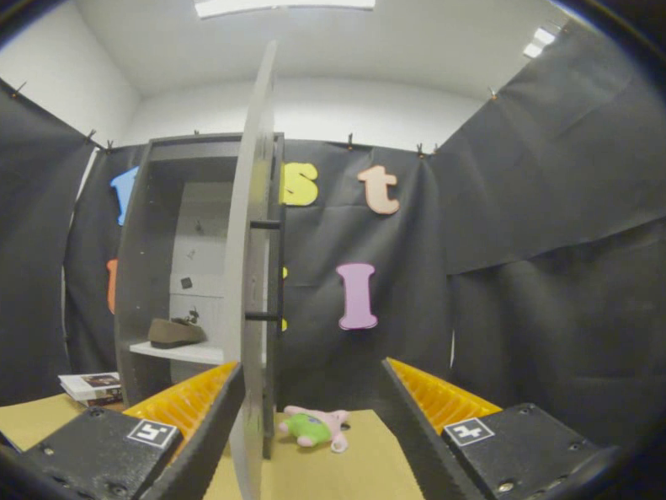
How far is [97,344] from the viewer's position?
0.773 meters

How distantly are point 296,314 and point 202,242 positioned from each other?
476mm

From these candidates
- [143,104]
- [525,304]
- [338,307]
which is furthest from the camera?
[143,104]

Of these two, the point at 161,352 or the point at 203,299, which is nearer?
the point at 161,352

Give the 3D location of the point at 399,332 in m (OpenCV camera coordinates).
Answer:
(0.282, 0.388, 1.053)

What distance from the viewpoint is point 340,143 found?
1.269m

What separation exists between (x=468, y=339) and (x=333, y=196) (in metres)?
0.908

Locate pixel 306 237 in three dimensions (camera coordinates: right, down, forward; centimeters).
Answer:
(-11.0, -6.0, 111.1)

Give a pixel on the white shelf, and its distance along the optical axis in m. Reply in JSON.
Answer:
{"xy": [180, 353], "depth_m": 0.508}

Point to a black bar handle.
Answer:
(274, 271)

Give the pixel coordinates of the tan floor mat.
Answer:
(315, 490)

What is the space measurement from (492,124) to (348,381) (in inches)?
53.18

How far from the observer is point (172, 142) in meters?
0.607

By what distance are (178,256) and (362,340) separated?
771 mm

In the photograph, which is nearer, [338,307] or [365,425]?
[365,425]

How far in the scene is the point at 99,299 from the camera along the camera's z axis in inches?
32.78

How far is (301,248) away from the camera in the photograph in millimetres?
1095

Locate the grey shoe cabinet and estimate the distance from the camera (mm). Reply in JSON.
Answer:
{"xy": [138, 271], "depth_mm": 589}

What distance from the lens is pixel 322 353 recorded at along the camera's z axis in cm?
99.2

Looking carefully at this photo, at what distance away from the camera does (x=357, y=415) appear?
0.793 meters

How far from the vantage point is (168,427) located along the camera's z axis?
59mm
